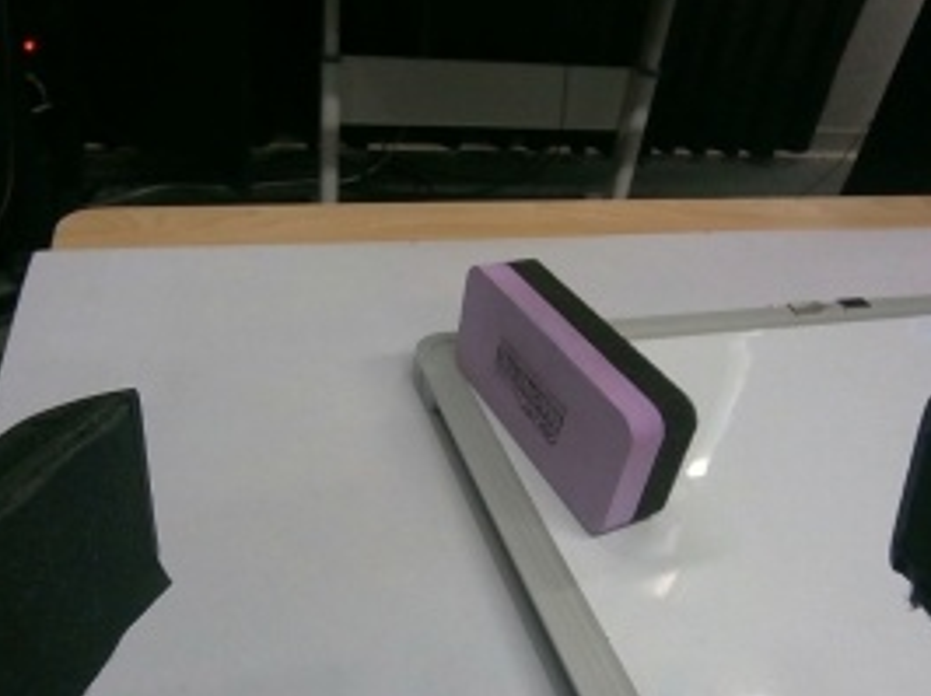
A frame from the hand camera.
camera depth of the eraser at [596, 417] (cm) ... 24.1
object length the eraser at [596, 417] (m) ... 0.109
